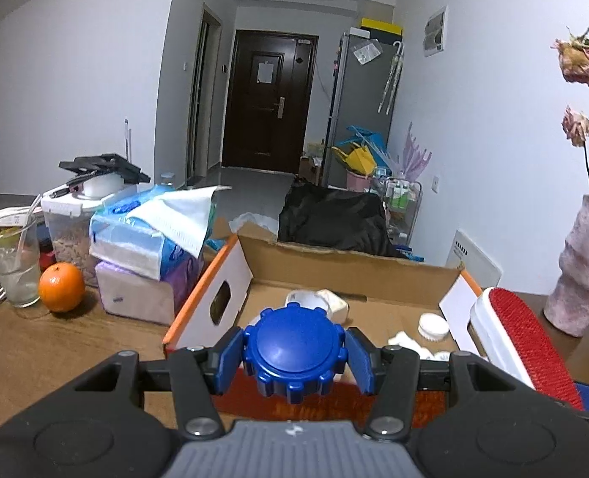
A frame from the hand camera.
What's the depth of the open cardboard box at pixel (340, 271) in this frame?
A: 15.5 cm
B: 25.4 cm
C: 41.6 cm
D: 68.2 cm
C
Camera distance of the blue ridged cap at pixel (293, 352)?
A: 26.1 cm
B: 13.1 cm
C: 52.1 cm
B
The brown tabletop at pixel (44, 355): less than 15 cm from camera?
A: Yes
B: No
B
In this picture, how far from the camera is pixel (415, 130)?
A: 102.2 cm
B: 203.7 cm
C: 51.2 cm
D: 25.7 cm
B
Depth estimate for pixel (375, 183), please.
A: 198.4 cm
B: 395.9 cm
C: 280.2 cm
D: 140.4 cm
A
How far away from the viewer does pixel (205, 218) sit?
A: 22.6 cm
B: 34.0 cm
B
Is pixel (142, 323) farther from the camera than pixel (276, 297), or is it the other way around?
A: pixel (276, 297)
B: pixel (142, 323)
A
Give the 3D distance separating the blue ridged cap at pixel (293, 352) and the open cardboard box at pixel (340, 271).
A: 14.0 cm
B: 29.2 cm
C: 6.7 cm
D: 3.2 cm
B
